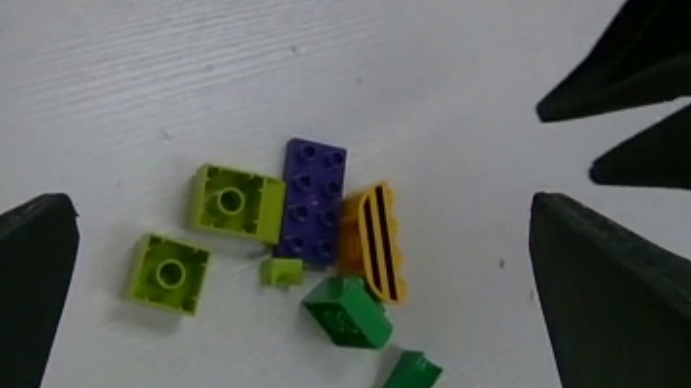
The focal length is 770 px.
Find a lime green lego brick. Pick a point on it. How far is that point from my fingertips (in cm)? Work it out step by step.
Where the fingertips would meet: pixel (297, 209), depth ≈ 14.9 cm
Lime green lego brick: pixel (237, 203), depth ≈ 37.3 cm
Ahead = object depth − fingertip depth = 37.3 − 14.9 = 22.4 cm
Right of the fingertips ≈ -3.8 cm
Down from the fingertips ≈ 2.2 cm
Total distance = √(ahead² + right² + down²) = √(22.4² + (-3.8)² + 2.2²) = 22.8 cm
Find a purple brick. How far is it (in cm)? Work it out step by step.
Position in the image: (311, 164)
Edge pixels: (304, 261), (318, 143)
Apparent span = √((318 − 304)² + (261 − 143)²) = 119 px
True span ≈ 6.2 cm
Distance from the camera = focal length × true span ÷ apparent span = 770 × 6.2 ÷ 119 = 40.1 cm
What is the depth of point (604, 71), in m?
0.299
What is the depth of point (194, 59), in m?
0.401
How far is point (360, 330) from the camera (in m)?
0.359
